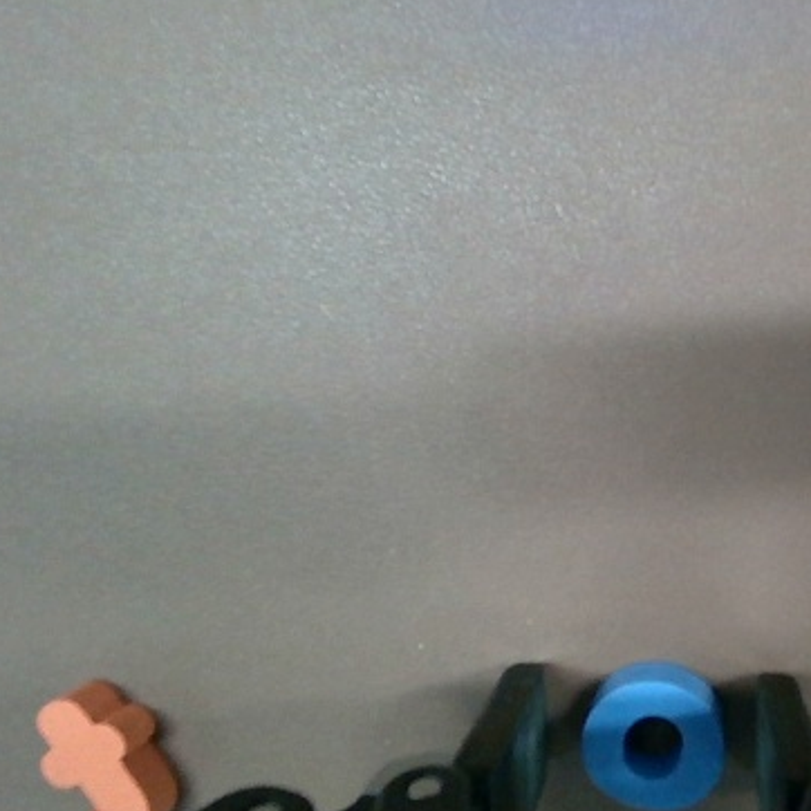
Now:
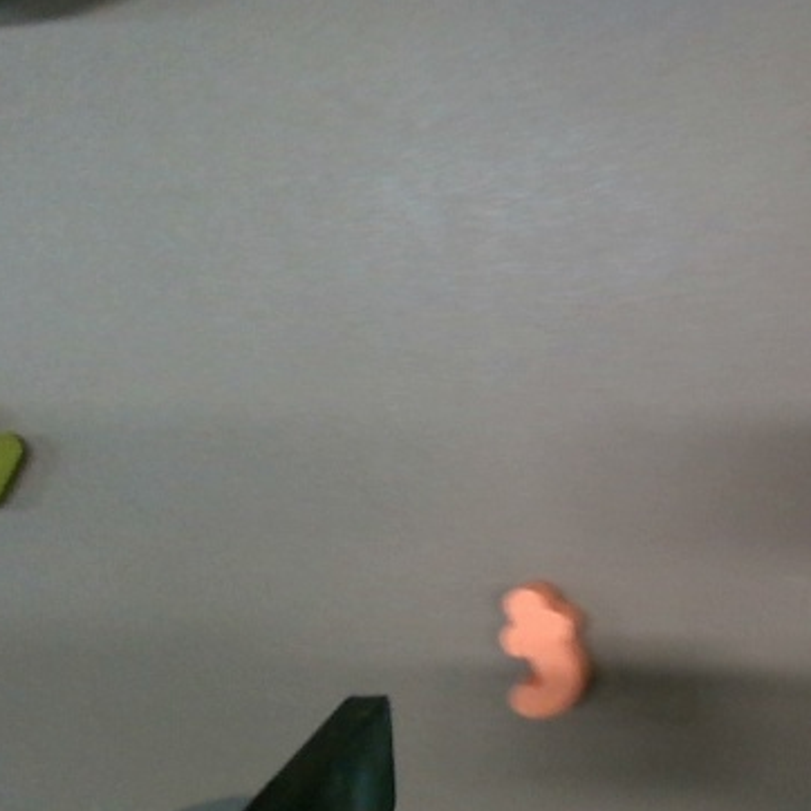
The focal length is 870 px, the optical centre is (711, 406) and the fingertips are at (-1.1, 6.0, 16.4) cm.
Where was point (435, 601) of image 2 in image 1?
out of view
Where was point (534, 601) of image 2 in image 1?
[72, 713]
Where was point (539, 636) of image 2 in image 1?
[90, 757]
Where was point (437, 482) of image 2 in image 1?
out of view
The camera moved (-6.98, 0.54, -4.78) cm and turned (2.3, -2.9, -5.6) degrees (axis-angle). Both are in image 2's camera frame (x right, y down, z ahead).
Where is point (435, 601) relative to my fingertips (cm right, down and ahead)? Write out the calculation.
Match in image 1: out of view, so can't triangulate
Depth by eye ≈ 21.3 cm
Right of the camera = (x - centre x) · depth / focal length = (435 - 711) · 21.3 / 870 = -6.8 cm
Down from the camera = (y - centre y) · depth / focal length = (601 - 406) · 21.3 / 870 = 4.8 cm
From the fingertips = (right, down, depth) - fingertips = (-6.8, 4.8, 21.3) - (-1.1, 6.0, 16.4) = (-5.7, -1.2, 4.9) cm
If I closed now, would that point be between the fingertips? no
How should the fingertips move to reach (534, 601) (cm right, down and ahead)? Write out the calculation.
Match in image 1: (72, 713)
Lens distortion: small
Corrected for the turn = (72, 713) rotated by (-2.3, 2.9, 5.6) degrees = (102, 680)
Disparity in x = 102 - 534 = -432 px
Pixels from centre = 102 - 711 = -609 px
Depth = (focal length · move right - pixels from centre · move ahead) / disparity = (870 · (-6.98) - (-609) · (-4.78)) / (-432) = (-6072.6 - 2911.02) / (-432) = -8983.62 / (-432) = 20.8 cm
Right of the camera = (x - centre x) · depth / focal length = (534 - 711) · 20.8 / 870 = -4.2 cm
Down from the camera = (y - centre y) · depth / focal length = (601 - 406) · 20.8 / 870 = 4.7 cm
From the fingertips = (right, down, depth) - fingertips = (-4.2, 4.7, 20.8) - (-1.1, 6.0, 16.4) = (-3.1, -1.3, 4.4) cm
If I closed now, would that point be between the fingertips? no
